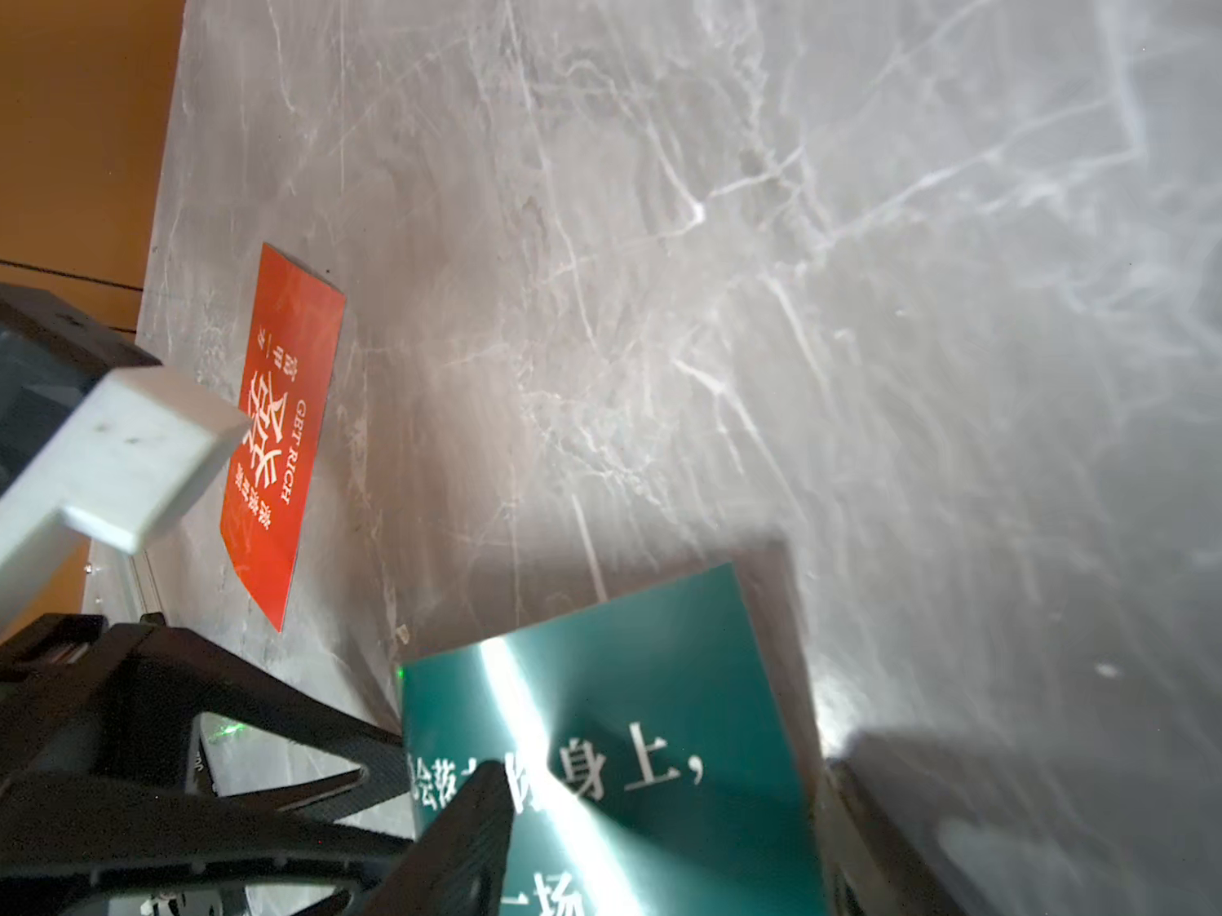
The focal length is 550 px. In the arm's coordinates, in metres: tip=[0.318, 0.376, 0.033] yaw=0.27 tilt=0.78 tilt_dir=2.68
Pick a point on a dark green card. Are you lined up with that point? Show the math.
Dark green card: at (662, 858)
Going straight down, the gripper lands at: (715, 752)
Offset right in the picture: about -0.011 m
Offset up in the picture: about -0.023 m
Picture right, in the arm's axes = (cos(yaw), sin(yaw)) = (cos(0.27), sin(0.27)) = (0.964, 0.267)
Picture up, in the arm's axes = (-sin(yaw), cos(yaw)) = (-0.267, 0.964)
Move = offset right * picture right + offset up * picture up = -0.011 * (0.964, 0.267) + (-0.023) * (-0.267, 0.964) = (-0.004, -0.025) m
New position = tip + move = (0.318, 0.376) + (-0.004, -0.025) = (0.314, 0.351) m
Distance to move = sqrt((-0.004)^2 + (-0.025)^2) = 0.025 m
Lined up (within 0.02 m)? 0.025 >= 0.02, so no
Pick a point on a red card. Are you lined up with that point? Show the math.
Red card: at (298, 307)
Going straight down, the gripper lands at: (715, 752)
Offset right in the picture: about -0.203 m
Offset up in the picture: about 0.118 m
Picture right, in the arm's axes = (cos(yaw), sin(yaw)) = (cos(0.27), sin(0.27)) = (0.964, 0.267)
Picture up, in the arm's axes = (-sin(yaw), cos(yaw)) = (-0.267, 0.964)
Move = offset right * picture right + offset up * picture up = -0.203 * (0.964, 0.267) + 0.118 * (-0.267, 0.964) = (-0.227, 0.060) m
New position = tip + move = (0.318, 0.376) + (-0.227, 0.060) = (0.091, 0.436) m
Distance to move = sqrt((-0.227)^2 + 0.060^2) = 0.235 m
Lined up (within 0.02 m)? 0.235 >= 0.02, so no
